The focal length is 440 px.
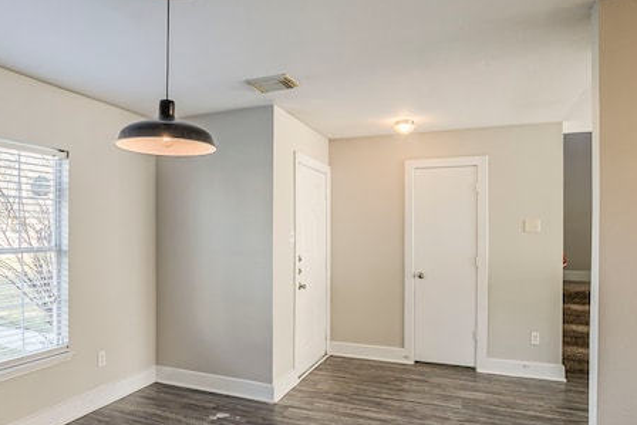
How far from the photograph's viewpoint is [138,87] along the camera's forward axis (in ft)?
10.6

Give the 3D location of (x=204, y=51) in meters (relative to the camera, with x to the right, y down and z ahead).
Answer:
(-0.70, -0.97, 2.64)

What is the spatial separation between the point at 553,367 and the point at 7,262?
494cm

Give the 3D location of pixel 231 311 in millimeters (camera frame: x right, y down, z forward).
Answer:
(-798, 901, 3855)

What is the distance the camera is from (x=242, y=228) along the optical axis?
12.7 ft

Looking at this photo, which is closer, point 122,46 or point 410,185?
point 122,46

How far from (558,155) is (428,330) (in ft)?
7.24

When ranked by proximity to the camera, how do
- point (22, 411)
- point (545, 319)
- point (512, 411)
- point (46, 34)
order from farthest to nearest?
point (545, 319) > point (512, 411) > point (22, 411) > point (46, 34)

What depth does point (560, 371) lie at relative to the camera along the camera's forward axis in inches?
180

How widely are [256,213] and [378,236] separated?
183 centimetres

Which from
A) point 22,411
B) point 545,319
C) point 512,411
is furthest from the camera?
point 545,319

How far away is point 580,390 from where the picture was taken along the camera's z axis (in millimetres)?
4299

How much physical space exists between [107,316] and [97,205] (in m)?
0.96

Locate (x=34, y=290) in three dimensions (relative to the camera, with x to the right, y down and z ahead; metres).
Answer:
(-2.08, 0.57, 2.96)

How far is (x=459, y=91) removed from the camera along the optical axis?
11.8 ft

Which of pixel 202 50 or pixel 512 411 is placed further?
pixel 512 411

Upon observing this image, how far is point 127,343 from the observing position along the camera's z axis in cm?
376

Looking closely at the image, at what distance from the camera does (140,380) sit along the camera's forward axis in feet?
12.7

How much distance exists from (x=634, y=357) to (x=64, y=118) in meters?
3.78

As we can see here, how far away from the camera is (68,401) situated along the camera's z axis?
124 inches

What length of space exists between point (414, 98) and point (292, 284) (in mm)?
1946

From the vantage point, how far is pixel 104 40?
240 centimetres
